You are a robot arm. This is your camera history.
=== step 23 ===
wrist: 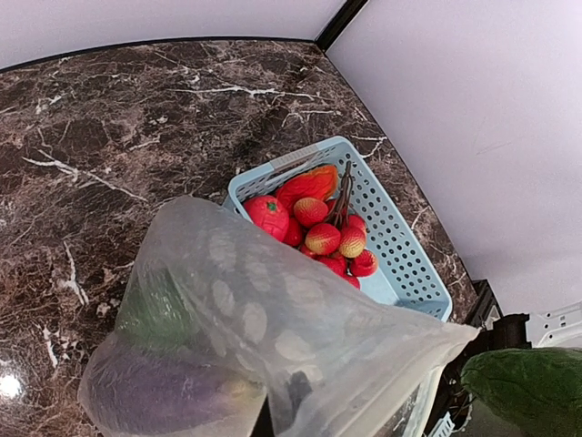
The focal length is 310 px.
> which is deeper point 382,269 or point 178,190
Probably point 382,269.
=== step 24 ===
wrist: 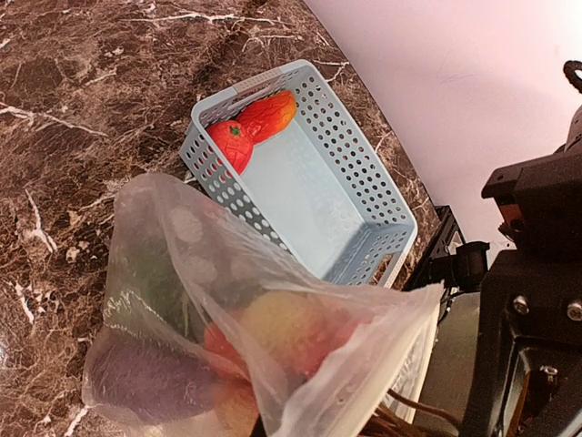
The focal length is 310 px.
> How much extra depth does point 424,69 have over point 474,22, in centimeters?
Close to 12.7cm.
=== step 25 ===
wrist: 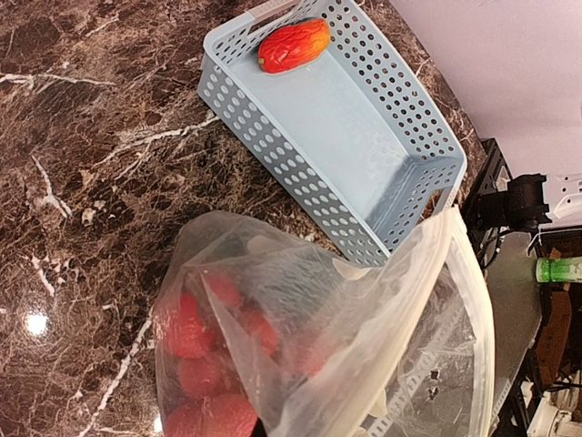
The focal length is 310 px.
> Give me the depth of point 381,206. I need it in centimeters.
Maybe 38.8cm.
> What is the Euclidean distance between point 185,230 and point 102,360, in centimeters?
The distance is about 14.8cm.
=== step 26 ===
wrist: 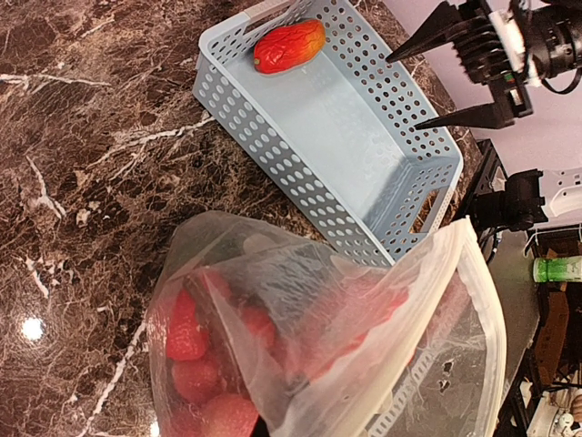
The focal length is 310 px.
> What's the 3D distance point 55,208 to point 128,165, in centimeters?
Estimated: 8.0cm.
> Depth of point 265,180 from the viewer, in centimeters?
About 32.3cm from the camera.
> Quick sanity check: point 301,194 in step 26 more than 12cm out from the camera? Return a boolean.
true
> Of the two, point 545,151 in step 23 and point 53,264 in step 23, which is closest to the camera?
It looks like point 53,264 in step 23 is nearer.
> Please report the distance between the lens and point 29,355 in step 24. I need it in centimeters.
I'd say 20.4cm.
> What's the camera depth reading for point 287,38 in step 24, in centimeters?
About 51.0cm from the camera.
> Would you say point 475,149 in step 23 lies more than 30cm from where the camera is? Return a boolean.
true
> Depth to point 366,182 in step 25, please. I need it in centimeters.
It's about 38.1cm away.
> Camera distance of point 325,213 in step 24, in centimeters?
Looks like 44.5cm.
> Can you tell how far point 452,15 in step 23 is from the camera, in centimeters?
Approximately 49.0cm.
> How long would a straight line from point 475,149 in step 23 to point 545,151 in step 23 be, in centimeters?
I get 15.7cm.
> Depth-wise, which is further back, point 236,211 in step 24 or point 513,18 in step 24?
Point 513,18 in step 24, it's more distant.
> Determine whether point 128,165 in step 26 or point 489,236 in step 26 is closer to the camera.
Point 128,165 in step 26, I think.
